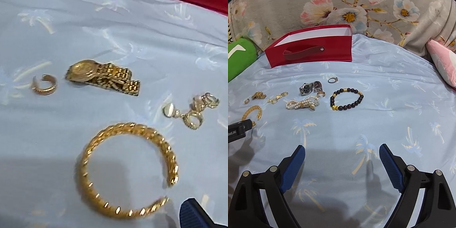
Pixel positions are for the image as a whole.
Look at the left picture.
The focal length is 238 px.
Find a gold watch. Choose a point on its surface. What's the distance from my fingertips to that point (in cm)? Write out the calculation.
Where the fingertips would meet: at (80, 194), depth ≈ 13.1 cm
Gold watch: at (102, 77), depth ≈ 16.7 cm
Forward = object depth - fingertip depth = 16.7 - 13.1 = 3.6 cm
Right of the fingertips ≈ 1.6 cm
Down from the fingertips ≈ -7.4 cm
Straight-line distance = √(forward² + right² + down²) = √(3.6² + 1.6² + (-7.4)²) = 8.4 cm
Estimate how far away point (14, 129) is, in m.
0.150
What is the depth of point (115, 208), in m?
0.123
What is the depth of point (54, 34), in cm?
20.8
